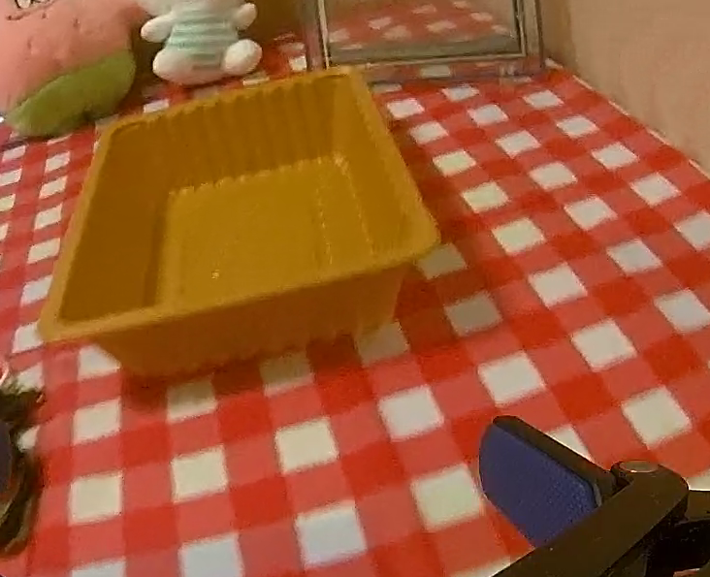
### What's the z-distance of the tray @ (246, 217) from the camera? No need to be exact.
52 cm.

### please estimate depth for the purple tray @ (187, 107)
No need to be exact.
No purple tray in this image.

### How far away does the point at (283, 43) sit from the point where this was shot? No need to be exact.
78 cm.

